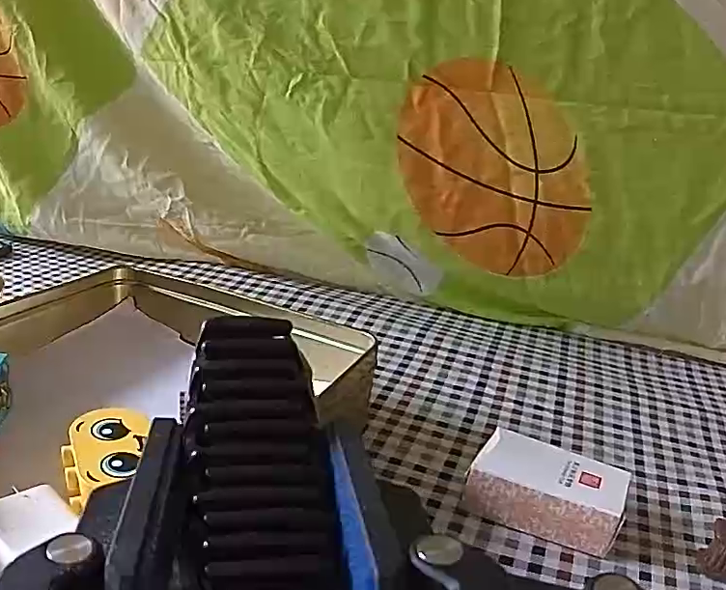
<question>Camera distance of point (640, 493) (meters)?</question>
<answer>0.285 meters from the camera.</answer>
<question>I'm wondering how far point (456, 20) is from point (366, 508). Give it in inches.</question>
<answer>They're about 15.3 inches apart.</answer>
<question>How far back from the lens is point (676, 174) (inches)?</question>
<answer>It's 15.6 inches away.</answer>
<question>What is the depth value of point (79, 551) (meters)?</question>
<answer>Depth: 0.070 meters.</answer>
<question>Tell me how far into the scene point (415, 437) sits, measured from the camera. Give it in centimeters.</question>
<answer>Approximately 32.2 centimeters.</answer>
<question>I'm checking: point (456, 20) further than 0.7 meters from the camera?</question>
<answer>No</answer>
